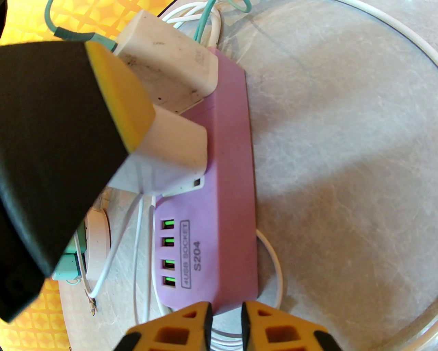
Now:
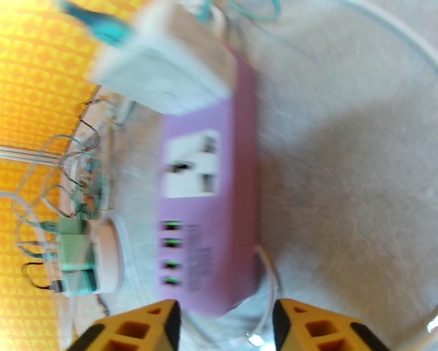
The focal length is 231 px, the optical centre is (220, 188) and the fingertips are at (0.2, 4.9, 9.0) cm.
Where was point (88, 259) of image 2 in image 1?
[76, 243]
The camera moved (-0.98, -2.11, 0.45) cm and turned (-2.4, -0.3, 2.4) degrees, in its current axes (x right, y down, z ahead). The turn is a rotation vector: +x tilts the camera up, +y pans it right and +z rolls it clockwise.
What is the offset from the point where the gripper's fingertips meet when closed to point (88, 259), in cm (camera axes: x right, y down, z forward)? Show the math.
Same point in image 1: (76, 243)
Lens distortion: too large to triangulate
Depth ~ 22.4 cm
Right of the camera ~ -15.4 cm
Down from the camera ~ 8.3 cm
Offset = (right, down, depth) - fingertips = (-15.4, 8.3, 22.4) - (0.2, 4.9, 9.0) = (-15.6, 3.4, 13.4) cm
If I closed now, would that point be between the fingertips? no
